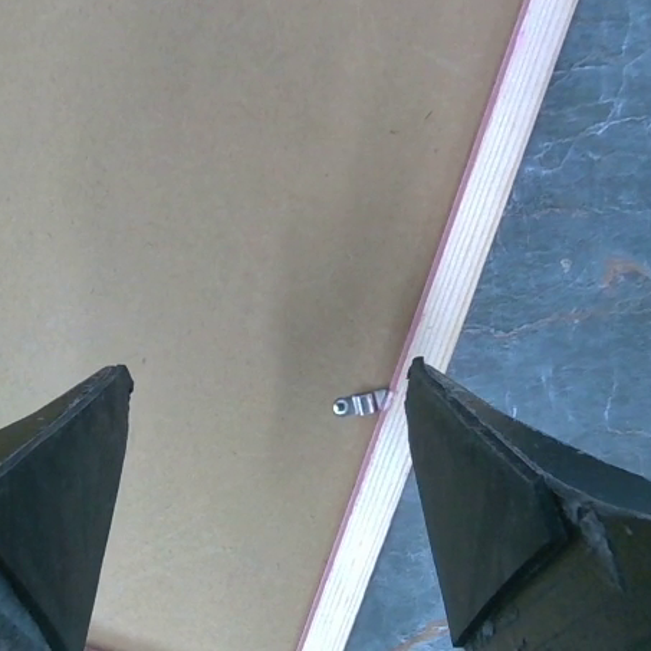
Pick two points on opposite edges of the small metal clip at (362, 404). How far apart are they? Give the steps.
True size ≈ 2.2 cm
Edges: (333, 411), (387, 399)
Size in the image = sqrt((387 - 333)^2 + (411 - 399)^2) = 55 px
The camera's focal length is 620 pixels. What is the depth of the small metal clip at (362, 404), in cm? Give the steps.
Depth = focal length * true size / size in the image = 620 * 2.2 / 55 = 24.8 cm
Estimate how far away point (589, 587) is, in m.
0.063
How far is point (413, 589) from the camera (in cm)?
25.3
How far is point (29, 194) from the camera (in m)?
0.244
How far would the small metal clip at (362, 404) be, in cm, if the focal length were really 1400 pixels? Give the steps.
Depth = focal length * true size / size in the image = 1400 * 2.2 / 55 = 56.0 cm
